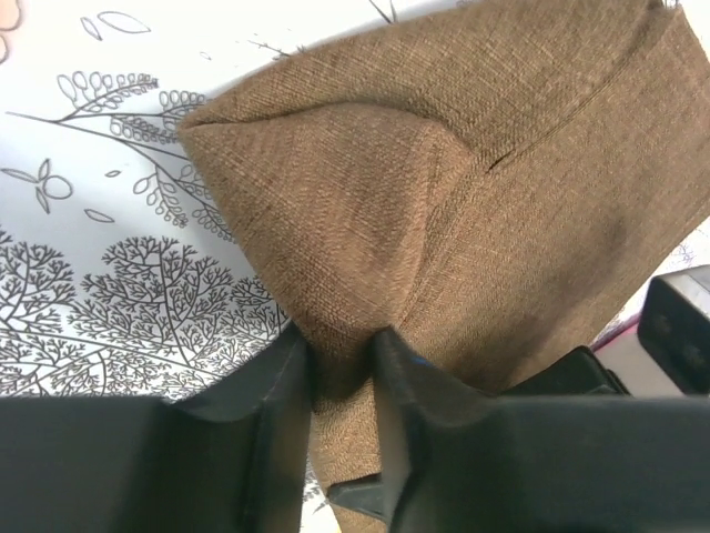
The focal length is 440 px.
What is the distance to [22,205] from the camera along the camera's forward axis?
98mm

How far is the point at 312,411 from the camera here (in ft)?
0.448

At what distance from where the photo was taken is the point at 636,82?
14.4cm

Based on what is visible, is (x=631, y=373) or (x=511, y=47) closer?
(x=511, y=47)

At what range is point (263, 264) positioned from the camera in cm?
11.3

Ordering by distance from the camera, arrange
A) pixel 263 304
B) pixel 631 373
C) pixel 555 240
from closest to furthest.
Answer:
pixel 263 304
pixel 555 240
pixel 631 373

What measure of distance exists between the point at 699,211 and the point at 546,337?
95 mm

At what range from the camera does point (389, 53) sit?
0.109m

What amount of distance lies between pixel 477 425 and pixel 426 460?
13mm

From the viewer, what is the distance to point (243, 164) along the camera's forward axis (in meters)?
0.102

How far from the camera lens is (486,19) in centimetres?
11.4

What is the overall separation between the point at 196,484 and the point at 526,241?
0.152m

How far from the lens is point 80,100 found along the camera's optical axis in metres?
0.091

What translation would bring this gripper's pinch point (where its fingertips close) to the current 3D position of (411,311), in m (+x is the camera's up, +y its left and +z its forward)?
(0.003, -0.025, 0.011)

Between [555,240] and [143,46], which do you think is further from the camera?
[555,240]

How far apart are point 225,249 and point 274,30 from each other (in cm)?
5.9

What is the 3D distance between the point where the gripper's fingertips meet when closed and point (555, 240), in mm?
93

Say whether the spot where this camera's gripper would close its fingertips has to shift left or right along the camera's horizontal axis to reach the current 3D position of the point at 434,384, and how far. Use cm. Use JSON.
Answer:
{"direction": "right", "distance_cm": 1.9}

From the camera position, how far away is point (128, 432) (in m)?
0.032

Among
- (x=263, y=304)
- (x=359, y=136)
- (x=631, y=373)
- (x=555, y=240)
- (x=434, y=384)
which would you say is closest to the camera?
(x=434, y=384)

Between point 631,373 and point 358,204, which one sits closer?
point 358,204

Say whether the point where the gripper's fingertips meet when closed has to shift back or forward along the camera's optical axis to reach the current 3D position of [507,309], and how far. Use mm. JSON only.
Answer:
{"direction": "forward", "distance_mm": 39}

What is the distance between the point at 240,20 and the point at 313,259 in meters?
0.056

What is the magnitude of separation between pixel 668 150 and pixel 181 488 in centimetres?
20.6

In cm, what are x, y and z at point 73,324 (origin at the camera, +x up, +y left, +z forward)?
(-1.5, 7.6, 12.0)

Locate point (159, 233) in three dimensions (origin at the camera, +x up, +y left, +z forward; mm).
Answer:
(10, 50, 115)

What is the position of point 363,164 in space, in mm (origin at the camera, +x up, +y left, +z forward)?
(27, -4, 111)
